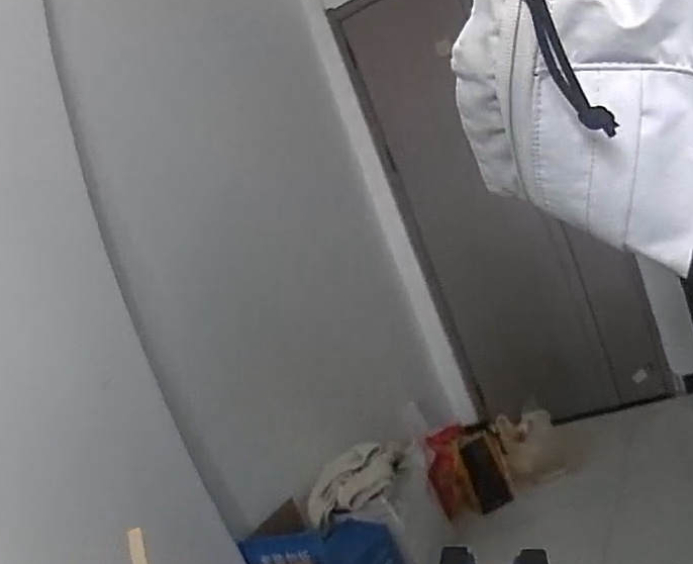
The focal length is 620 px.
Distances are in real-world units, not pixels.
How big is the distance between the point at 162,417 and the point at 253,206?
789 mm

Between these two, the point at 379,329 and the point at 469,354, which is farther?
the point at 469,354

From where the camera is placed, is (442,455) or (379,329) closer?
(442,455)

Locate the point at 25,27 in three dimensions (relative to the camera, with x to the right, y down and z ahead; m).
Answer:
(-0.838, -0.667, 1.347)

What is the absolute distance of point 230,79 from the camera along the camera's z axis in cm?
203.6

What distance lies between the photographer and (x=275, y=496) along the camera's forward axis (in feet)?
5.216

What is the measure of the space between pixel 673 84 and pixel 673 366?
7.346 feet

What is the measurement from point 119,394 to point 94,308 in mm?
196

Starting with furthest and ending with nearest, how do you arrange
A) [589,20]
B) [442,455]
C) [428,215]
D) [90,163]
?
[428,215]
[442,455]
[90,163]
[589,20]

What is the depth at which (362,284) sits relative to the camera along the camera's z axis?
2307mm

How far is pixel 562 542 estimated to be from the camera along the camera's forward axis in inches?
57.79

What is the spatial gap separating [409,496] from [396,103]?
5.381 ft

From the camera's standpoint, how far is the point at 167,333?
1.494 metres

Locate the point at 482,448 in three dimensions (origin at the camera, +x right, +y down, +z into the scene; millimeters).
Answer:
(420, 518, 1867)

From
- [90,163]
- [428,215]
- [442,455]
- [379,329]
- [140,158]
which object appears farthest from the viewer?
[428,215]

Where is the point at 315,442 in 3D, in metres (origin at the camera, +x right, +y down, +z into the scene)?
(-0.097, 0.464, 1.800)

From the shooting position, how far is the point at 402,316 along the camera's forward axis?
2472 mm

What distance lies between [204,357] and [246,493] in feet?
1.178

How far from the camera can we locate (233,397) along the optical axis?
1.602 metres

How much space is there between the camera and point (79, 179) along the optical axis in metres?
1.385

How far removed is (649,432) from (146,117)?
1.888 m

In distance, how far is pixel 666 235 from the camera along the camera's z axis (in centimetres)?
28.6
